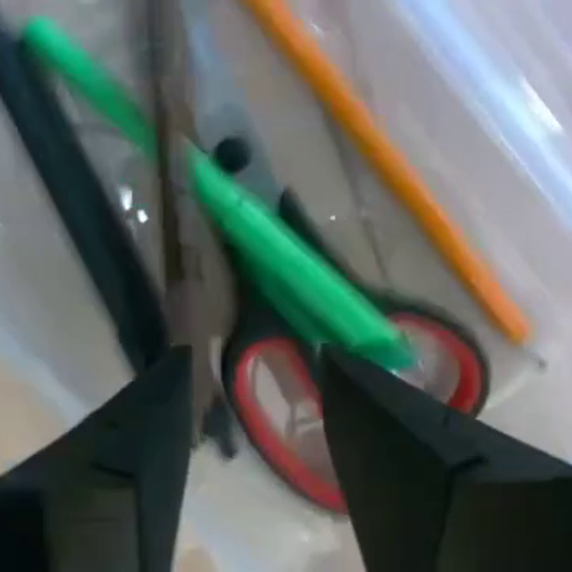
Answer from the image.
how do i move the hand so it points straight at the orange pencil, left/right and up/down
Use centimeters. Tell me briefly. About 5.4 centimetres to the right and 1.7 centimetres up.
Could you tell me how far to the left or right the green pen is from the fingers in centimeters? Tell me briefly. Approximately 1.8 centimetres to the right.
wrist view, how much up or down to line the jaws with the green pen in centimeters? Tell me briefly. The green pen is 0.2 centimetres up.
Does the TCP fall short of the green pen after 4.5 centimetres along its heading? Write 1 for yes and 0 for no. 0
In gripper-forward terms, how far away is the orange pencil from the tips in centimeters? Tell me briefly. Around 5.3 centimetres forward.
